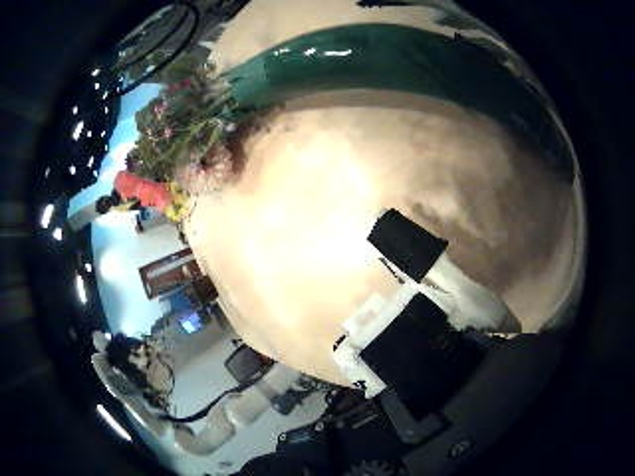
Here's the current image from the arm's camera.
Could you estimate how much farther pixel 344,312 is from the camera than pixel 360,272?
about 2.4 cm
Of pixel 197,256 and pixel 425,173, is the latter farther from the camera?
no
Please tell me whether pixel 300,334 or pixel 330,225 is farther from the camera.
pixel 300,334
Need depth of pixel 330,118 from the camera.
about 8.9 cm
